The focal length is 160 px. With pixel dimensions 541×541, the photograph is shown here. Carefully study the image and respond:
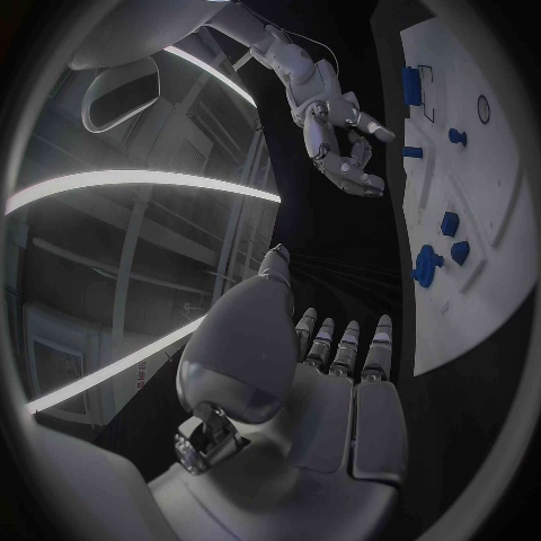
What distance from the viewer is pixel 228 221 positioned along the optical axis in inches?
115.44

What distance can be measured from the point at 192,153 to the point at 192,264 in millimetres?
1567

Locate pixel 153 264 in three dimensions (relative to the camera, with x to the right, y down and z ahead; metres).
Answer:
(-1.711, -0.077, 1.811)

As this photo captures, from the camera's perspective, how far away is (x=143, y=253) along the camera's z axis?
5.407ft

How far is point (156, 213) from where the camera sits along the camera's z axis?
1702 millimetres

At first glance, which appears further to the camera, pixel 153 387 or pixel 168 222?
pixel 168 222

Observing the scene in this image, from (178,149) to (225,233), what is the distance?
1559 mm

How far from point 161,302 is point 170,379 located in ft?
5.67

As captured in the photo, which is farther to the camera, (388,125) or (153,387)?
(153,387)

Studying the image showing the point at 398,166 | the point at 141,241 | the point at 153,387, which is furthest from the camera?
the point at 141,241

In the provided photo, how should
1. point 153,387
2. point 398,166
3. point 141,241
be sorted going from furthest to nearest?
point 141,241 → point 153,387 → point 398,166

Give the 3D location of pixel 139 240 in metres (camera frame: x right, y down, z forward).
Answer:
(-1.778, -0.325, 1.562)

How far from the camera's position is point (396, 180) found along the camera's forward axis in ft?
1.25

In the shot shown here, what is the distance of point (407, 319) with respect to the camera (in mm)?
260

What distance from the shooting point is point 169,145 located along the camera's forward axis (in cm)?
179.3

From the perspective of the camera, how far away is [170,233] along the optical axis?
1.95 meters

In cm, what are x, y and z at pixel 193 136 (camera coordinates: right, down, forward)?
(-138.5, -188.3, 206.9)

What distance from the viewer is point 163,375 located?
0.71 meters

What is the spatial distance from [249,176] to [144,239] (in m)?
2.45

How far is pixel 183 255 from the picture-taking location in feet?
7.36

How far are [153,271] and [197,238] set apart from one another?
862 mm

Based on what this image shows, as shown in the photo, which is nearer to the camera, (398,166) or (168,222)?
(398,166)

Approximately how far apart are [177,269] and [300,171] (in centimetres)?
212.6
